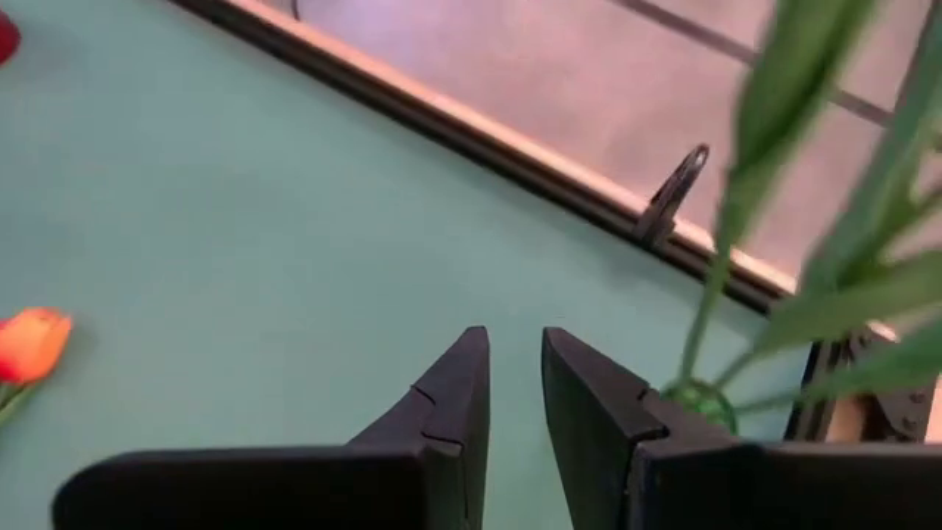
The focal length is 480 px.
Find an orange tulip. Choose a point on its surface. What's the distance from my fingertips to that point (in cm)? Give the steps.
Where the fingertips would meet: at (526, 346), depth ≈ 10.9 cm
Orange tulip: at (34, 331), depth ≈ 29.4 cm
Forward = object depth - fingertip depth = 29.4 - 10.9 = 18.5 cm
Right of the fingertips ≈ -28.7 cm
Down from the fingertips ≈ 2.3 cm
Distance = √(forward² + right² + down²) = √(18.5² + (-28.7)² + 2.3²) = 34.2 cm
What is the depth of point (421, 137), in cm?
39.2
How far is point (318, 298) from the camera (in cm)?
34.1
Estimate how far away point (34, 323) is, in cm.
29.6
